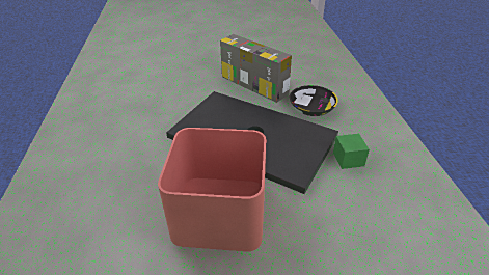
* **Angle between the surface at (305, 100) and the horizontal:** 1 degree
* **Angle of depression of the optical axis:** 41 degrees
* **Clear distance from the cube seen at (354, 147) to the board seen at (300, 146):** 0.2 in
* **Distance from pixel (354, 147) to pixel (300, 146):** 2.7 in
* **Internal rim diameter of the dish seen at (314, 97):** 2.7 in
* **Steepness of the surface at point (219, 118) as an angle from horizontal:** 0 degrees
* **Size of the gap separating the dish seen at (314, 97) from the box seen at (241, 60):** 0.4 in
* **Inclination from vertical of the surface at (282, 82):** 0 degrees
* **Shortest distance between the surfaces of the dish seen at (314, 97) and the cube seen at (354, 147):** 2.8 in
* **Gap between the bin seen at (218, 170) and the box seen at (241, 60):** 6.7 in
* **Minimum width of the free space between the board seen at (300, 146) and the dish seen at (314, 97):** 0.7 in
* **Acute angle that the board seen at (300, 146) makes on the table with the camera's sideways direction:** 30 degrees
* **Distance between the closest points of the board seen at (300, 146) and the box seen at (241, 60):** 1.3 in
